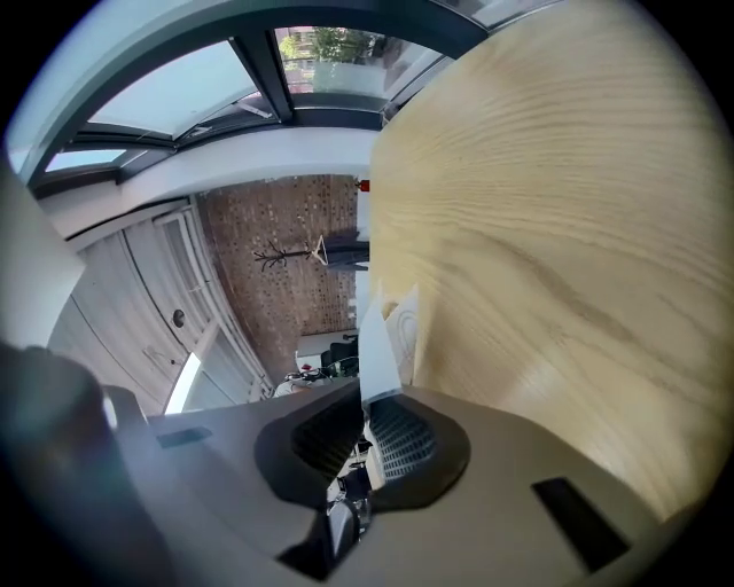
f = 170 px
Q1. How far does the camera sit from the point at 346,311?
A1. 309.1 cm

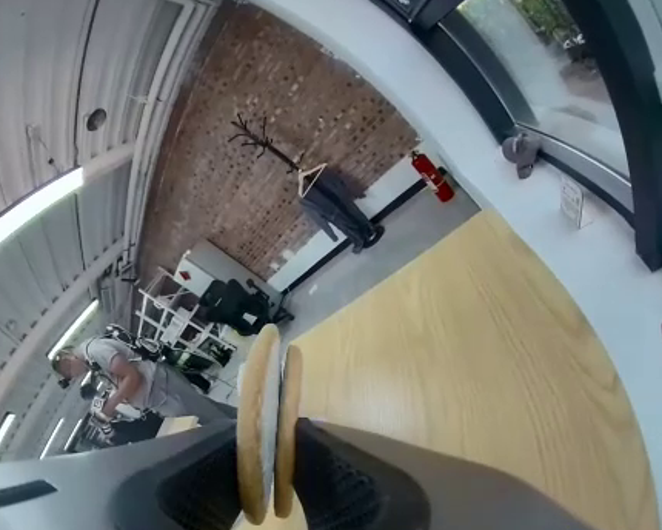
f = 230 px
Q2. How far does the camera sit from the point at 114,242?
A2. 287.7 cm

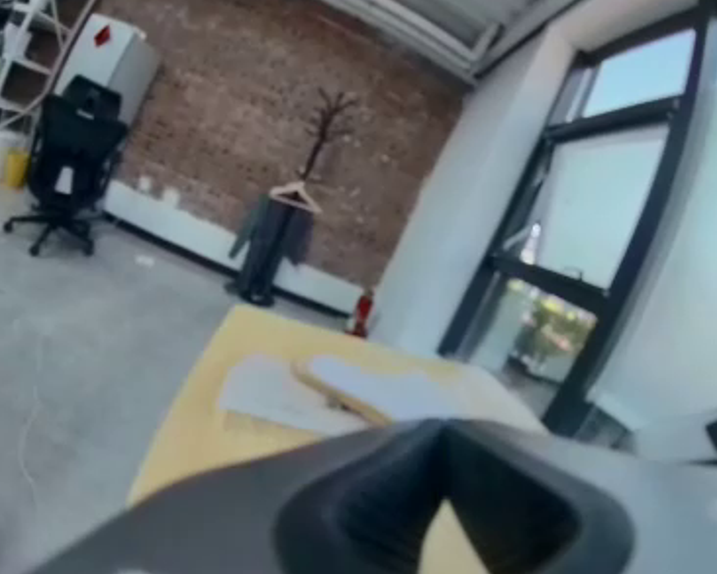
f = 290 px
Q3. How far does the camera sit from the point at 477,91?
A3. 220.8 cm

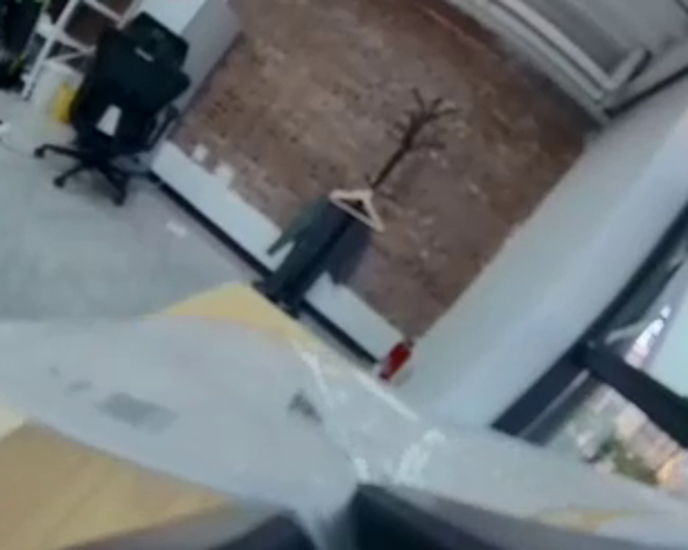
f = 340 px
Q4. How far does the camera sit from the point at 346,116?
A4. 238.3 cm

